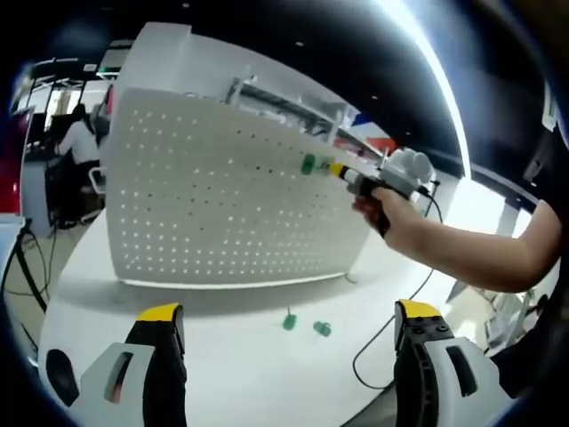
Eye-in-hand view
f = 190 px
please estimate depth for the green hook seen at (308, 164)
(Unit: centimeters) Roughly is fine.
Around 37 cm.
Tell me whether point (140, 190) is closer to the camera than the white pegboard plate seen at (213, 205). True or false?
True.
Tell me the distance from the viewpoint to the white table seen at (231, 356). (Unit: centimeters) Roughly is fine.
Around 25 cm.
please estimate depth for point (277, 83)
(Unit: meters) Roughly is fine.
Around 2.42 m.
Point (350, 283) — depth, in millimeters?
Around 604 mm.
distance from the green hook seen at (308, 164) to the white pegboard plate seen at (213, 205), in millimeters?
Around 200 mm.
